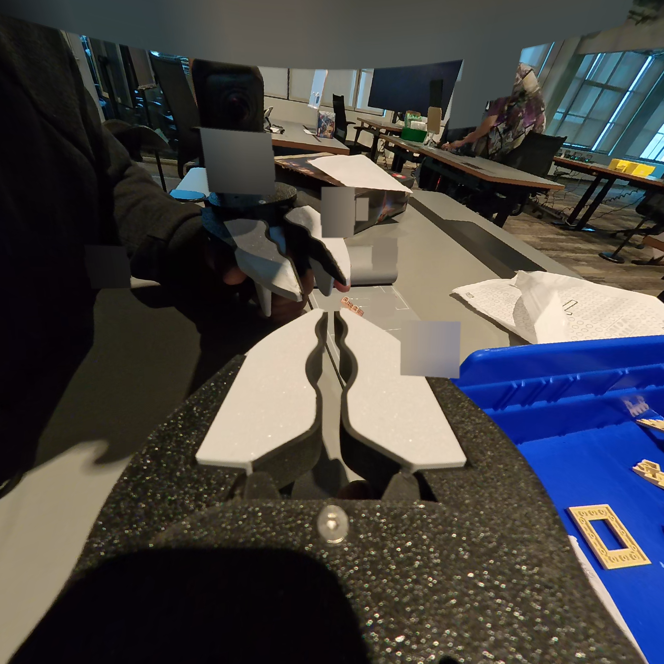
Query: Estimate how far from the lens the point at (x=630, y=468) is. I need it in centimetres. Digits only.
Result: 22
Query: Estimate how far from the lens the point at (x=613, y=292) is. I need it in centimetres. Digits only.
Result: 36
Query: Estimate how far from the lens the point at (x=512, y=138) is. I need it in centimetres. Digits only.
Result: 284
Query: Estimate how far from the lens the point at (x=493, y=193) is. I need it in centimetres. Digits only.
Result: 242
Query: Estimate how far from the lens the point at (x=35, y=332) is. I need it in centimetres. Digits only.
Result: 21
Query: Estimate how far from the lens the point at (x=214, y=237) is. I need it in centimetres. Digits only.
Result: 19
